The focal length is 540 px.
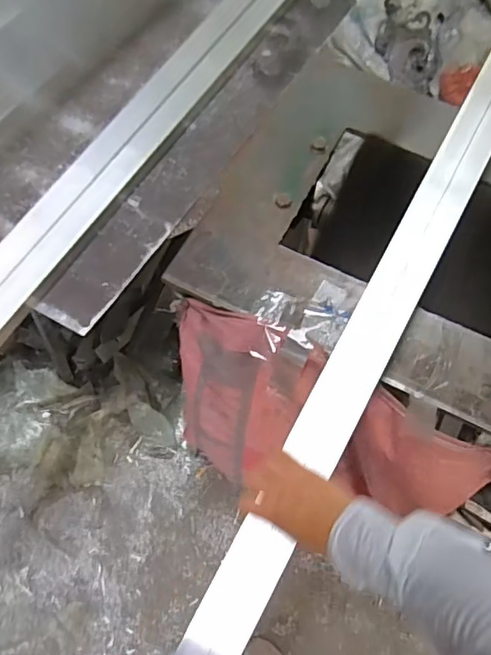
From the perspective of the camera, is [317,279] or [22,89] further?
[22,89]

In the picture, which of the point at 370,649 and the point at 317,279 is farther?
the point at 370,649

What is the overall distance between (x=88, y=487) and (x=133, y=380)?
0.281 m

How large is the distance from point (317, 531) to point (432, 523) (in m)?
0.112

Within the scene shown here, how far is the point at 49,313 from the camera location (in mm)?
872

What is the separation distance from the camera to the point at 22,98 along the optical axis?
1.037m

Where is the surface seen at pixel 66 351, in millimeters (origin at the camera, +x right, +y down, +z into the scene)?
(-423, 66, 1300)

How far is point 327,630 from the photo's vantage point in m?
1.124

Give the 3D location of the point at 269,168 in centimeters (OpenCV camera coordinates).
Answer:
(3.5, -21.7, 83.1)

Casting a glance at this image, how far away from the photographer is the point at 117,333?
1.315m

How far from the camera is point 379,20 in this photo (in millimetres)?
1598

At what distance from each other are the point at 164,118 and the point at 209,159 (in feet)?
0.378

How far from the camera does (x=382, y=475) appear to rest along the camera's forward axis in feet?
2.423

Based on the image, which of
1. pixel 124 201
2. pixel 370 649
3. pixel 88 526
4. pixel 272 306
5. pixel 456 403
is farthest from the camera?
pixel 88 526

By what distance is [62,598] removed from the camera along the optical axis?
1143 mm

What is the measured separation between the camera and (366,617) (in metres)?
1.134

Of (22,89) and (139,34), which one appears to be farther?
(139,34)

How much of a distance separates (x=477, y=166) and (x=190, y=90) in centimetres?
60.6

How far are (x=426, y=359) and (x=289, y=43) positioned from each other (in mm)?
788

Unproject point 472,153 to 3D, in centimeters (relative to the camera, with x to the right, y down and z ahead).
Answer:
(27.8, -20.4, 71.6)

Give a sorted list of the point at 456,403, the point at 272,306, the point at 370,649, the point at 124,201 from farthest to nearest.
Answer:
the point at 370,649 > the point at 124,201 > the point at 272,306 > the point at 456,403

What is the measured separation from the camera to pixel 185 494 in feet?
4.207

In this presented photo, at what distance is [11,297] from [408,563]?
71.1 cm
